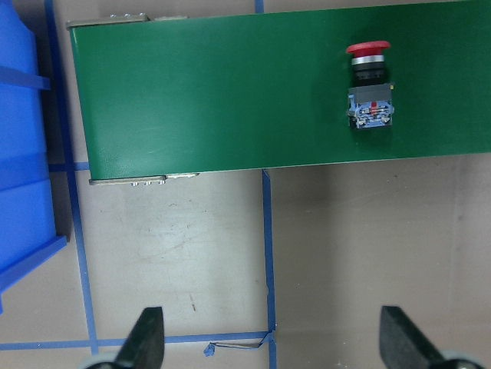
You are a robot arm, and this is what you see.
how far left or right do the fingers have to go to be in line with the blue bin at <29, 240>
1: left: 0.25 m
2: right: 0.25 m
1
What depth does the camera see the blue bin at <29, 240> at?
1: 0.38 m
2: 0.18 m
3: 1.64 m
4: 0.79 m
1
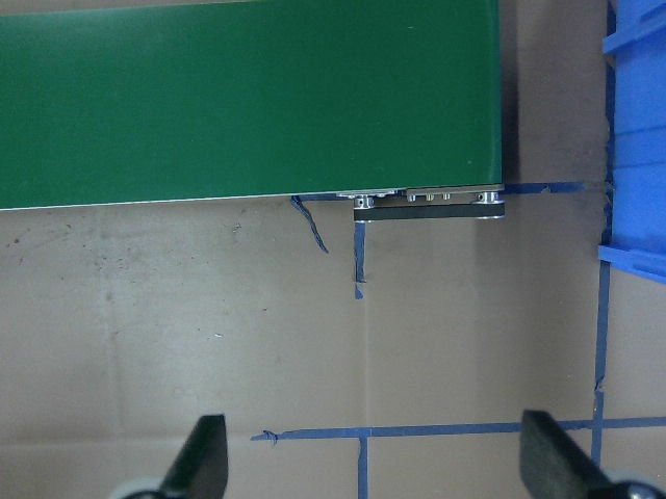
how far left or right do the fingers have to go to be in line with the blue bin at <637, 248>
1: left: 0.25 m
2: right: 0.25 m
2
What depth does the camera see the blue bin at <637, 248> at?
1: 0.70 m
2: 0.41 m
2
